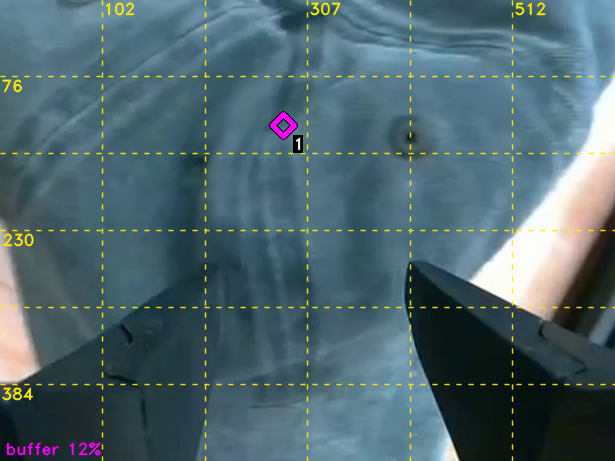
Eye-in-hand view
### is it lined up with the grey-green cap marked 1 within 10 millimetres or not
No

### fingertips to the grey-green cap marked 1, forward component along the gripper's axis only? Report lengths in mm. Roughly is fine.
Looks like 28 millimetres.

